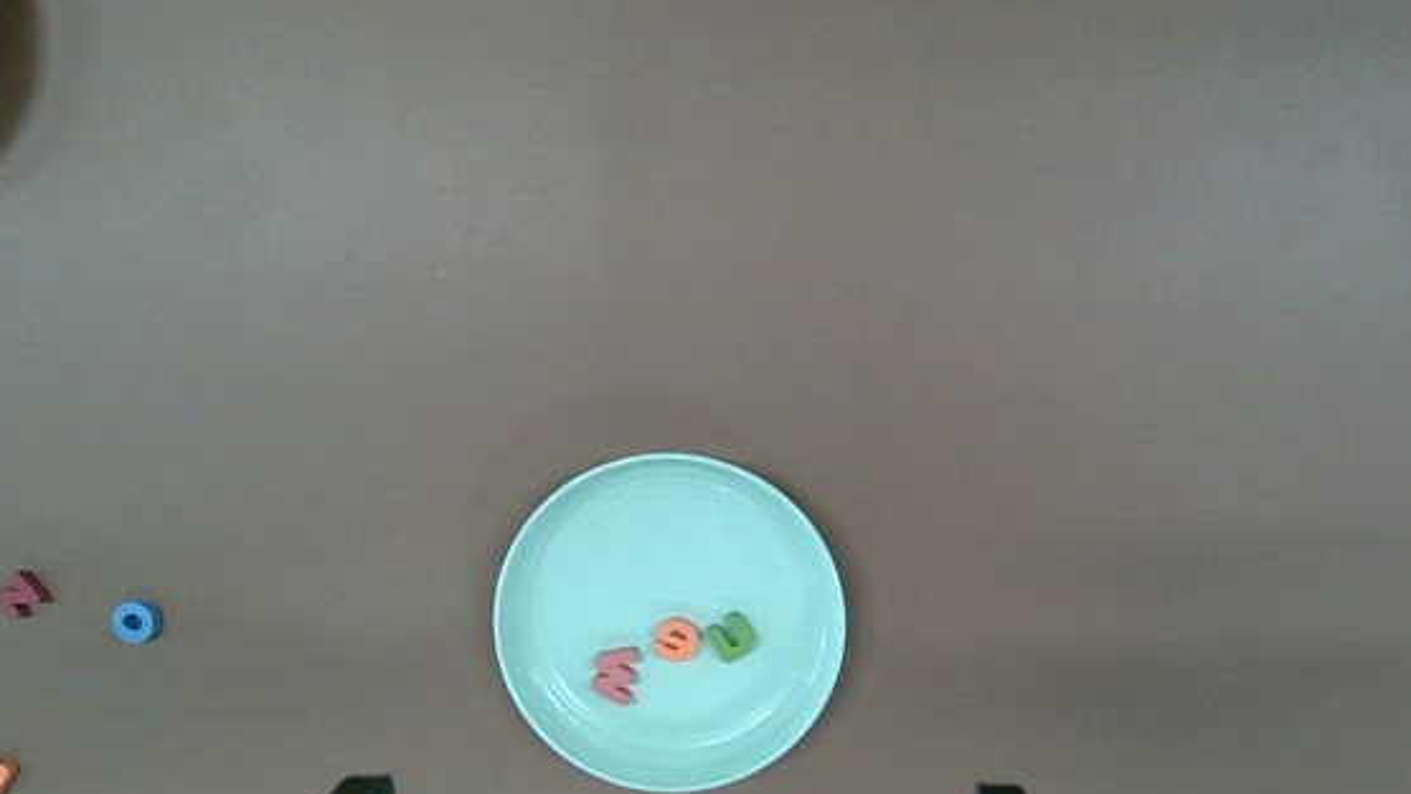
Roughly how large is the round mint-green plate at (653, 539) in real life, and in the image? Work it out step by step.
True span ≈ 19.7 cm
Edges: (496, 622), (843, 622)
Apparent span = 843 − 496 = 347 px
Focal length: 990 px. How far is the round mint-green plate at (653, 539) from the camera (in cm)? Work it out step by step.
Distance = focal length × true span ÷ apparent span = 990 × 19.7 ÷ 347 = 56.2 cm
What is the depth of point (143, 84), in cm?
54.3
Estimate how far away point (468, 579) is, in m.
0.579
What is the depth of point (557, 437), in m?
0.565
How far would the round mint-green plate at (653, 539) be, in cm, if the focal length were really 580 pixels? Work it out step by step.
Distance = focal length × true span ÷ apparent span = 580 × 19.7 ÷ 347 = 32.9 cm
